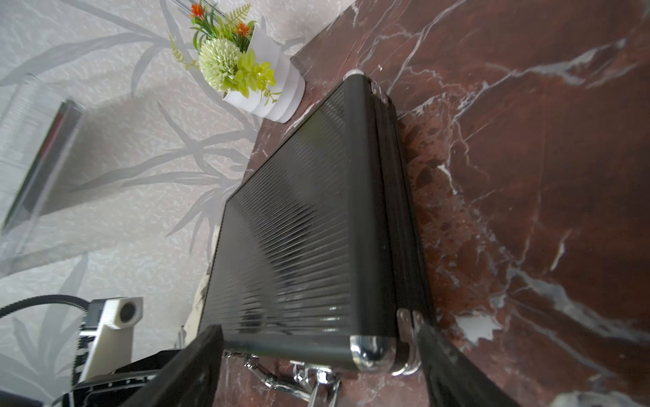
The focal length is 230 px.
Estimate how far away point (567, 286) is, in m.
0.11
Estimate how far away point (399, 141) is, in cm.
19.6
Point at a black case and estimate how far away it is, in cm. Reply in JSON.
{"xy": [319, 265], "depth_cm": 15.0}
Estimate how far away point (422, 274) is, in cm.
14.8
